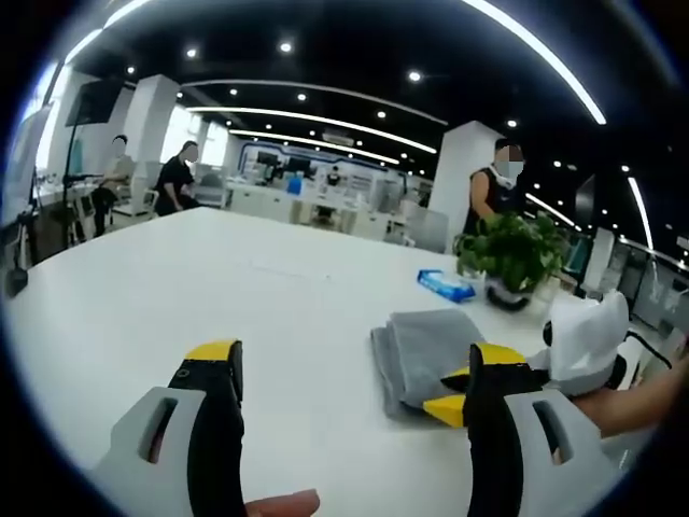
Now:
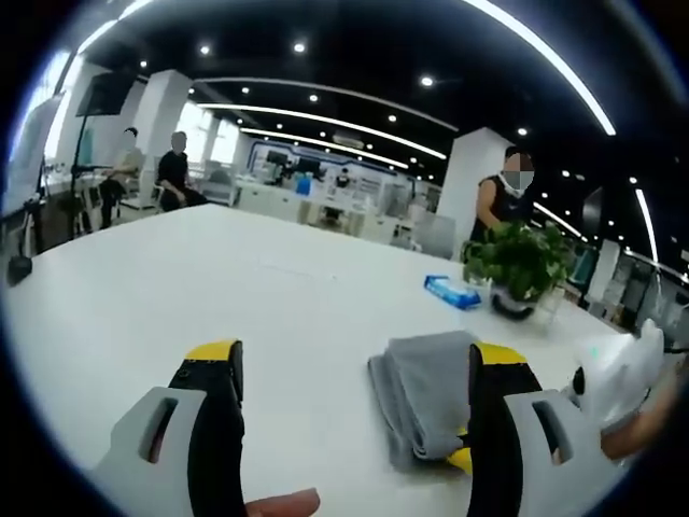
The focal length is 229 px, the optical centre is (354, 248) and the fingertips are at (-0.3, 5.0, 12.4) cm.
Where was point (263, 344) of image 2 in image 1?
[259, 344]
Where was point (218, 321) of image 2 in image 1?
[212, 322]
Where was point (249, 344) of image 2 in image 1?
[246, 344]
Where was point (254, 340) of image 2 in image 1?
[251, 341]
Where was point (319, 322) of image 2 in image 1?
[312, 321]
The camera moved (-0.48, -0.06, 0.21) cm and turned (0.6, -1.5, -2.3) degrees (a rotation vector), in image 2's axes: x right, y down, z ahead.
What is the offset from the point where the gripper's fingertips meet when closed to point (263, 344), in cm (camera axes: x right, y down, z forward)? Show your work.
Same point in image 1: (259, 344)
Lens distortion: too large to triangulate
Depth ≈ 26.6 cm
Right of the camera ≈ -12.0 cm
Down from the camera ≈ 12.6 cm
From the fingertips = (right, down, depth) - fingertips = (-12.0, 12.6, 26.6) - (-0.3, 5.0, 12.4) = (-11.7, 7.6, 14.2) cm
Between the fingers? no
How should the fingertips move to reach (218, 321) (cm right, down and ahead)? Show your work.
Same point in image 1: (212, 322)
Lens distortion: too large to triangulate
Depth ≈ 27.2 cm
Right of the camera ≈ -19.4 cm
Down from the camera ≈ 10.3 cm
From the fingertips = (right, down, depth) - fingertips = (-19.4, 10.3, 27.2) - (-0.3, 5.0, 12.4) = (-19.1, 5.3, 14.8) cm
Between the fingers? no
